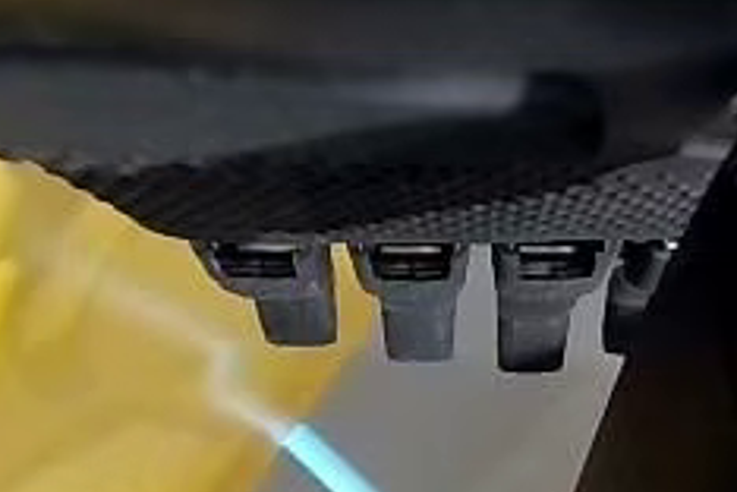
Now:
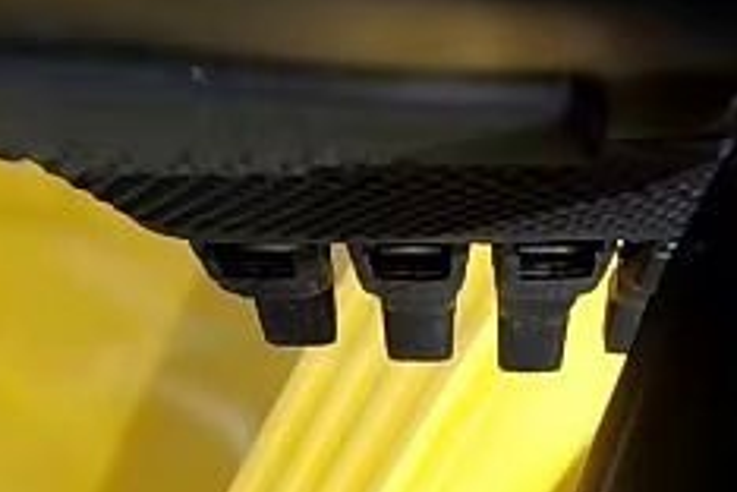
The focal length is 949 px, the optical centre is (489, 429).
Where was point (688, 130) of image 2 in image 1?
on the gripper
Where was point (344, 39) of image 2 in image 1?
on the gripper
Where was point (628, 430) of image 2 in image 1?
on the gripper
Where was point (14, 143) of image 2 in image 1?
on the gripper
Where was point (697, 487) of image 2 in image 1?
on the gripper
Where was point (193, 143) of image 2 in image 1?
on the gripper
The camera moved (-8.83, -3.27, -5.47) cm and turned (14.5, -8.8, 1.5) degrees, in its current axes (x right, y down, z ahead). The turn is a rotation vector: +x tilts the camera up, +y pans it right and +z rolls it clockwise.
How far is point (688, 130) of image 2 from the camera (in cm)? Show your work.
Match in image 1: it moves with the camera, so can't triangulate
Depth by eye ~ 5.9 cm
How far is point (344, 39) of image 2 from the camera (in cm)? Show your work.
Match in image 1: it moves with the camera, so can't triangulate
Depth by eye ~ 5.1 cm
